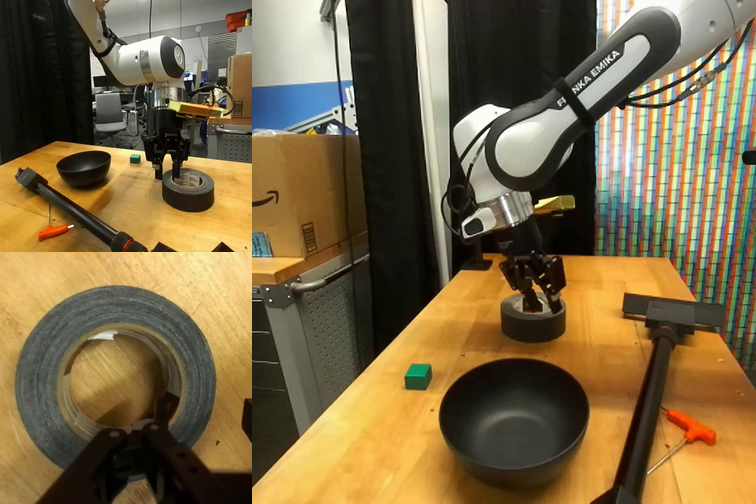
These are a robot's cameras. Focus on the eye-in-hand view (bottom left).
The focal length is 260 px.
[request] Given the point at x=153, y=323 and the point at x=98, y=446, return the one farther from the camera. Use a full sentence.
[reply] As for the point at x=153, y=323 and the point at x=98, y=446, the farther away is the point at x=153, y=323.
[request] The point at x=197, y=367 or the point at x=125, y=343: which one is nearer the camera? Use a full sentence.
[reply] The point at x=197, y=367 and the point at x=125, y=343 differ in depth, and the closer of them is the point at x=197, y=367.
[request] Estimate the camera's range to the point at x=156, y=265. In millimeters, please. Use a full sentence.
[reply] The camera sees the point at x=156, y=265 at a depth of 209mm.
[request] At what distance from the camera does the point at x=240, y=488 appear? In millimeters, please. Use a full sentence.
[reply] The distance between the lens and the point at x=240, y=488 is 83mm.
